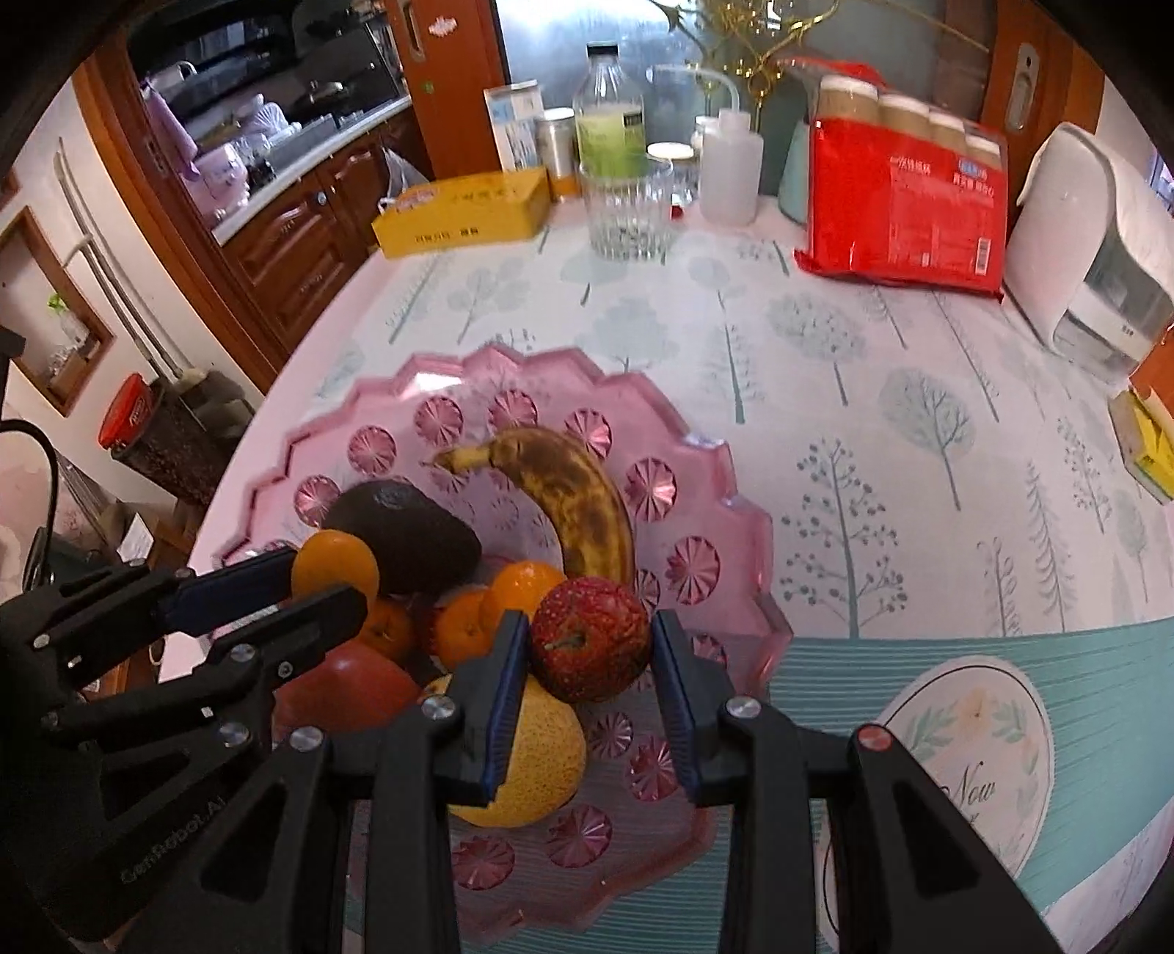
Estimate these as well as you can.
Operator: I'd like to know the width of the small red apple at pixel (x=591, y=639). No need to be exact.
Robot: ~3 centimetres
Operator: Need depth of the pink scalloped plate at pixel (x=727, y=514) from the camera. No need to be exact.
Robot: ~18 centimetres
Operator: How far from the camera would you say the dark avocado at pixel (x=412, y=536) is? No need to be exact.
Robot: ~20 centimetres
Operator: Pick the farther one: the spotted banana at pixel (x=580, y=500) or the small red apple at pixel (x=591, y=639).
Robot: the spotted banana
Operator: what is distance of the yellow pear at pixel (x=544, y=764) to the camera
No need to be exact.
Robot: ~14 centimetres
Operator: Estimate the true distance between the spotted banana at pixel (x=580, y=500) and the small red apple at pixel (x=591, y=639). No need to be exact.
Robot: ~10 centimetres
